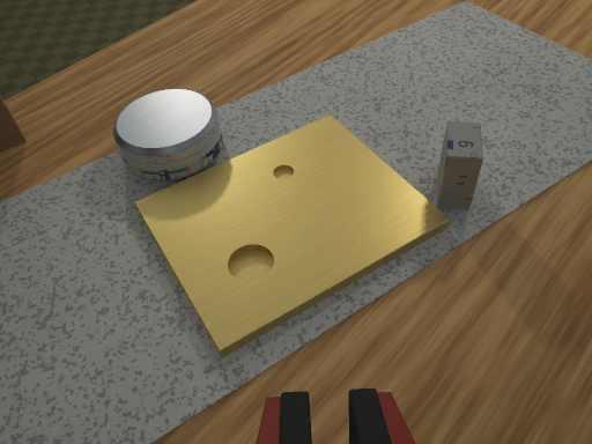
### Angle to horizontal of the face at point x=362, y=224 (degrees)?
0 deg

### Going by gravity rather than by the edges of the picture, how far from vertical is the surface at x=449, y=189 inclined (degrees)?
0 deg

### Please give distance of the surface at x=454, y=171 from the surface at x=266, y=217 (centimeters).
13.4 centimetres

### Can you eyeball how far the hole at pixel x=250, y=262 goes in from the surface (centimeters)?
0.6 centimetres

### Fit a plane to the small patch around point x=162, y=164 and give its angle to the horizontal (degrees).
90 deg

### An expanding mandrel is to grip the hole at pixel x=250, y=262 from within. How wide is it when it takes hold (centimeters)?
3.1 centimetres

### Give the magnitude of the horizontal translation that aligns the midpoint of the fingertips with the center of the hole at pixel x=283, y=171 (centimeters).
24.9 centimetres

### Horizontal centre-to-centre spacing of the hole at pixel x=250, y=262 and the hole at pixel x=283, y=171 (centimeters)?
8.9 centimetres

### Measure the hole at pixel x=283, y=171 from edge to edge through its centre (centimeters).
1.6 centimetres

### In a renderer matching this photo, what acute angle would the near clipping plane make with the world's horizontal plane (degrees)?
41 deg

